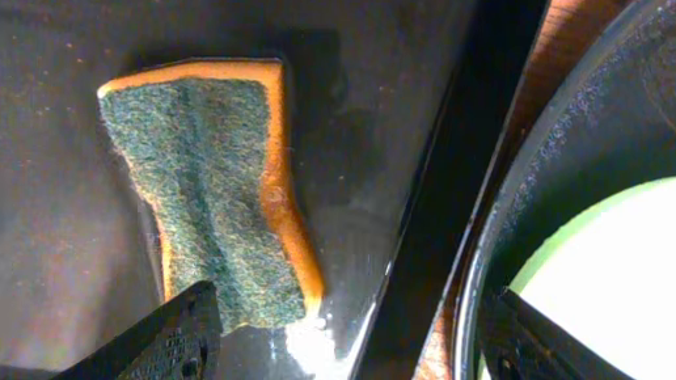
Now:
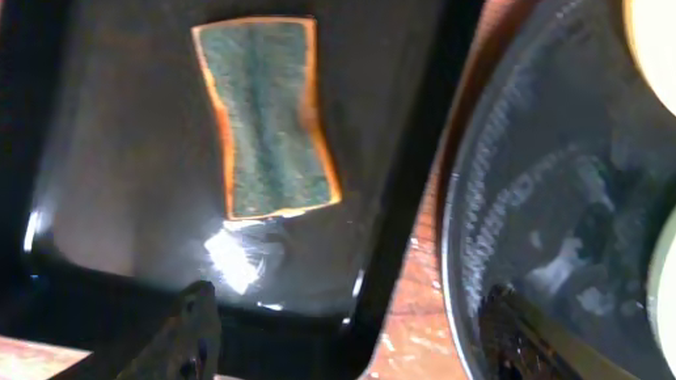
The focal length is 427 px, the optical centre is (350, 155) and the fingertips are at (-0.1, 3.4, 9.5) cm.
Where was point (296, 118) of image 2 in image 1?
[254, 210]
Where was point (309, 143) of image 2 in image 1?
[274, 242]
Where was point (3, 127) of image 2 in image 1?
out of view
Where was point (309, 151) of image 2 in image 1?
[273, 254]
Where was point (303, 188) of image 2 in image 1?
[265, 305]
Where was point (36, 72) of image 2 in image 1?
out of view
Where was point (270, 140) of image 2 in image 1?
[219, 242]
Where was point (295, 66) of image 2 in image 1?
[250, 142]
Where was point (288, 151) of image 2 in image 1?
[243, 258]
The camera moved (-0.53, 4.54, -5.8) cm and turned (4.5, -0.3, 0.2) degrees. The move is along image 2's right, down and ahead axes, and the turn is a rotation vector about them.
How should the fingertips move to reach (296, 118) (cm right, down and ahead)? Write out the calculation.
Same point in image 1: (254, 210)
Lens distortion: small
Corrected for the turn = (254, 210) rotated by (-4.5, 0.3, -0.2) degrees = (255, 245)
Disparity in y = 245 - 118 = 127 px
Pixels from centre = 245 - 155 = 90 px
Depth = (focal length × move down - pixels from centre × move ahead) / disparity = (427 × 4.54 - 90 × (-5.8)) / 127 = (1938.58 - (-522)) / 127 = 2460.58 / 127 = 19.4 cm
Right of the camera = (x - centre x) × depth / focal length = (296 - 350) × 19.4 / 427 = -2.5 cm
Down from the camera = (y - centre y) × depth / focal length = (118 - 155) × 19.4 / 427 = -1.7 cm
From the fingertips = (right, down, depth) - fingertips = (-2.5, -1.7, 19.4) - (-0.1, 3.4, 9.5) = (-2.4, -5.1, 9.9) cm
Would closing now pinch that exact spot? no
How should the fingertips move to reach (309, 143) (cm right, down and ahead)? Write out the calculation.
Same point in image 1: (274, 242)
Lens distortion: small
Corrected for the turn = (274, 242) rotated by (-4.5, 0.3, -0.2) degrees = (275, 278)
Disparity in y = 278 - 143 = 135 px
Pixels from centre = 278 - 155 = 123 px
Depth = (focal length × move down - pixels from centre × move ahead) / disparity = (427 × 4.54 - 123 × (-5.8)) / 135 = (1938.58 - (-713.4)) / 135 = 2651.98 / 135 = 19.6 cm
Right of the camera = (x - centre x) × depth / focal length = (309 - 350) × 19.6 / 427 = -1.9 cm
Down from the camera = (y - centre y) × depth / focal length = (143 - 155) × 19.6 / 427 = -0.6 cm
From the fingertips = (right, down, depth) - fingertips = (-1.9, -0.6, 19.6) - (-0.1, 3.4, 9.5) = (-1.8, -4.0, 10.1) cm
Would closing now pinch that exact spot? no
